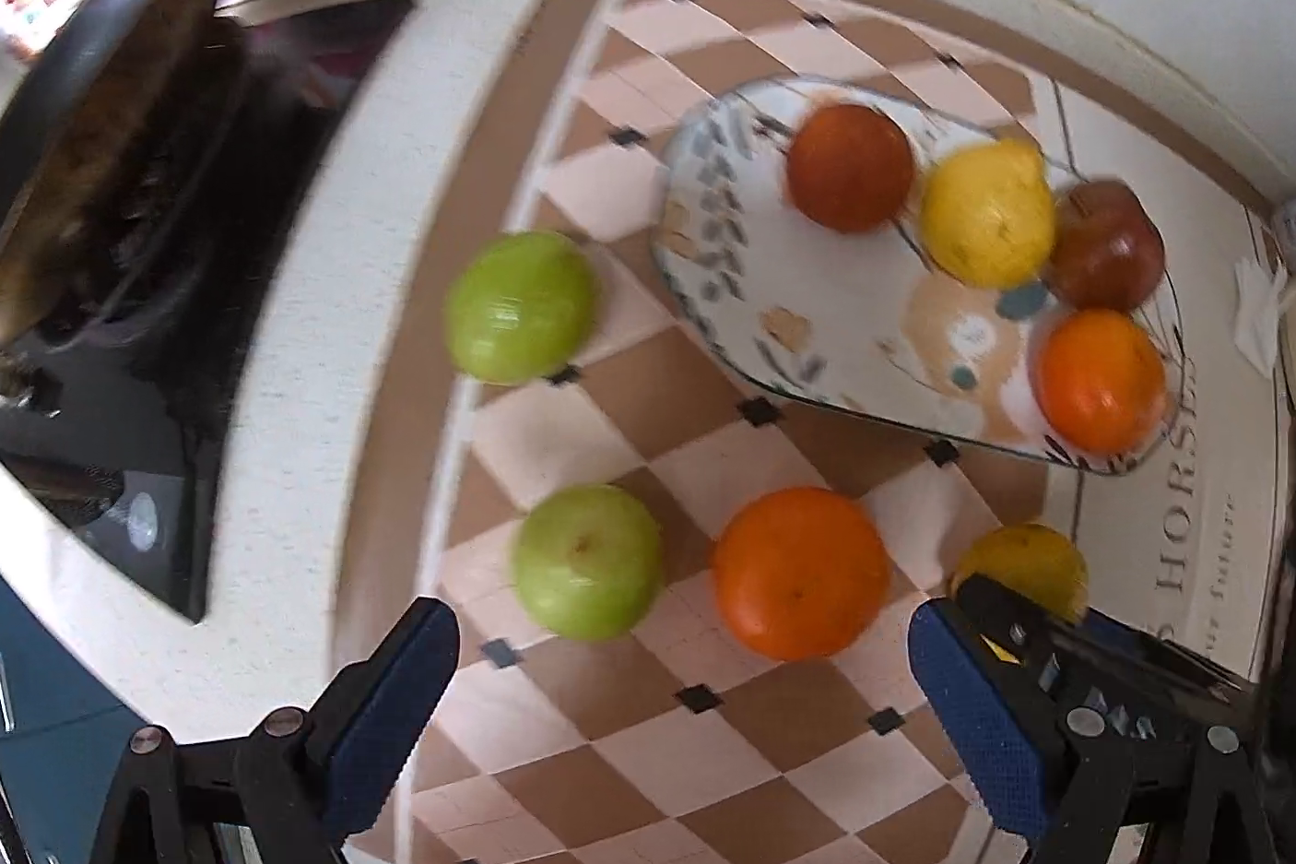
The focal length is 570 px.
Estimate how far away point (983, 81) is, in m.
0.256
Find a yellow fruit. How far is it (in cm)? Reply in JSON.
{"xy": [986, 221], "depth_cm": 18.0}
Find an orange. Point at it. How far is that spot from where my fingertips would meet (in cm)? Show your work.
Where the fingertips would meet: at (680, 585), depth ≈ 13.1 cm
Orange: at (802, 567), depth ≈ 17.6 cm
Ahead = object depth - fingertip depth = 17.6 - 13.1 = 4.5 cm
Right of the fingertips ≈ 3.9 cm
Down from the fingertips ≈ 0.7 cm
Total distance = √(ahead² + right² + down²) = √(4.5² + 3.9² + 0.7²) = 6.0 cm
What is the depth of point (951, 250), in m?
0.198
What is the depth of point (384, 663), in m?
0.082
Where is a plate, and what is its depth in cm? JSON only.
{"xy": [822, 317], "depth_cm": 22.6}
